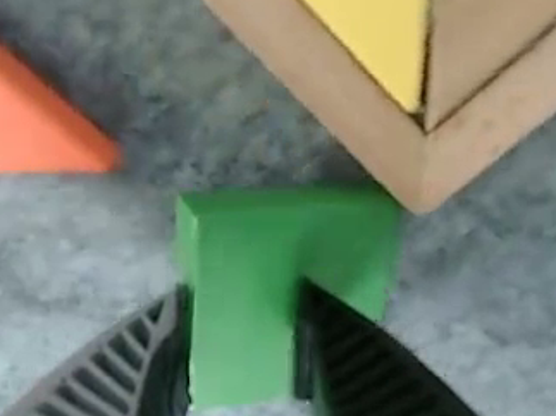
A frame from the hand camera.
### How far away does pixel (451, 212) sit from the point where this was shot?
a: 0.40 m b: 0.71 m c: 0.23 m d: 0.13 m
d

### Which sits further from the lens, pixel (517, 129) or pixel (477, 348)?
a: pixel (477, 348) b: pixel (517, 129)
a

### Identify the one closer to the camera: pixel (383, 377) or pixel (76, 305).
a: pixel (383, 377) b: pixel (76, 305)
a

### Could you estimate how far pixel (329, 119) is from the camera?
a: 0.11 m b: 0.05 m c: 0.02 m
a

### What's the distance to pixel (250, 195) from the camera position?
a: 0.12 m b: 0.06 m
a

